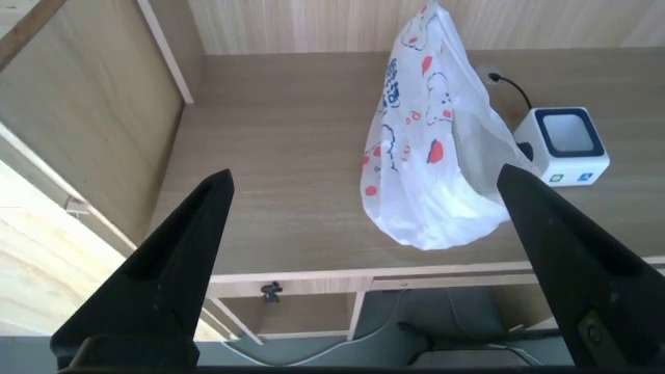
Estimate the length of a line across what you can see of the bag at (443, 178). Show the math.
Actual size ≈ 27.4 cm
Opposite edges: (385, 74), (477, 238)
Size in pixels = √((477 − 385)² + (238 − 74)²) = 188 px
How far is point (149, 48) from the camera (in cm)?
51.8
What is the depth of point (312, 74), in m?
0.68
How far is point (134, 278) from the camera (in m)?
0.08
